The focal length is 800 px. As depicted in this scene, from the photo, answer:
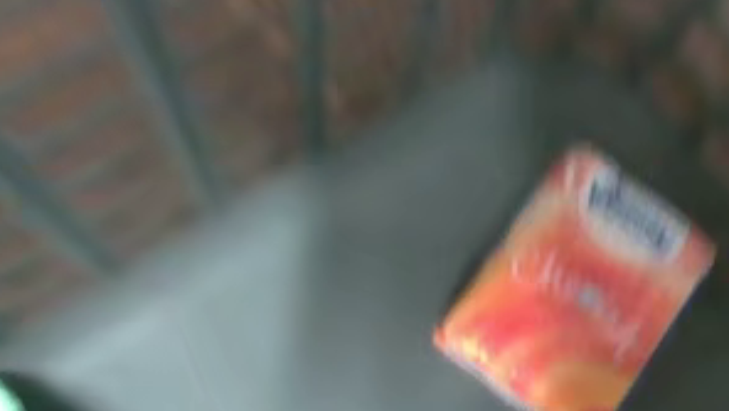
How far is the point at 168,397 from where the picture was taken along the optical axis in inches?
9.67

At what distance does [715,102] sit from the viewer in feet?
0.788

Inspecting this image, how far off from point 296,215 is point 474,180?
0.060 m

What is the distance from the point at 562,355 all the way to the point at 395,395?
52 mm

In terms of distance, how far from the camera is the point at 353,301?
256 mm

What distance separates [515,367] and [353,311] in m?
0.052

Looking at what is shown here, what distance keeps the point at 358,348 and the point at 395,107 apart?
0.253 feet

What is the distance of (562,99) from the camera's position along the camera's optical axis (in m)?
0.271

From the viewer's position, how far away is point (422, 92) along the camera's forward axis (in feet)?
0.852

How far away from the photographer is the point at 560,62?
0.889 ft

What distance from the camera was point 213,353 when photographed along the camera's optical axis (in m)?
0.250

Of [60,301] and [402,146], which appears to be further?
[402,146]

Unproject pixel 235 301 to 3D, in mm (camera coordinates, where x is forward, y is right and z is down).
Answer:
(253, -41, 30)

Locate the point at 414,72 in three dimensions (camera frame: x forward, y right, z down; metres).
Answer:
(0.243, 0.015, -0.041)

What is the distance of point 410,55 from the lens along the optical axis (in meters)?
0.231

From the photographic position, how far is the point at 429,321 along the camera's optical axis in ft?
0.843

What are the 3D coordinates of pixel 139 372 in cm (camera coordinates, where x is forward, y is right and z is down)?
(24.7, -6.9, 5.1)

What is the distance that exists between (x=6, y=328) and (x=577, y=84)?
196 mm

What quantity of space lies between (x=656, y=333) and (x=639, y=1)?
0.100m
